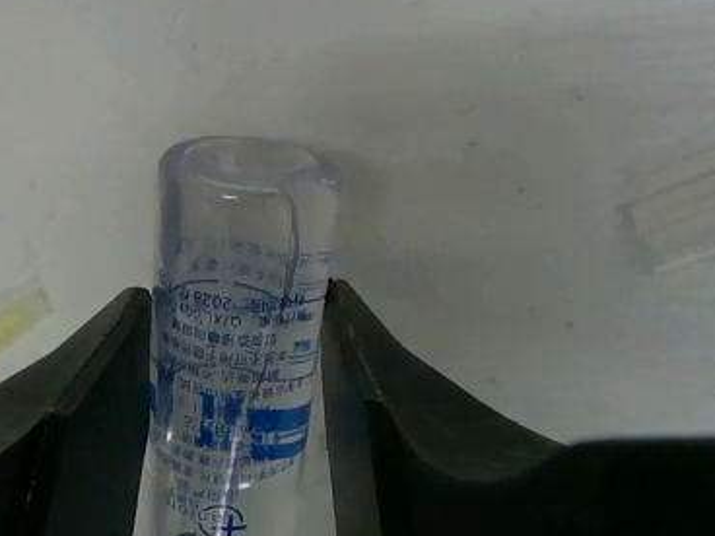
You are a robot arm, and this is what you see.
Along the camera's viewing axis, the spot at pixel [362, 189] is 17 cm out.
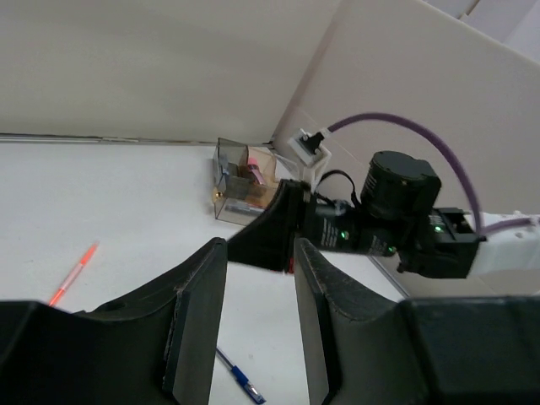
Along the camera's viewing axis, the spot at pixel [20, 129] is 63 cm out.
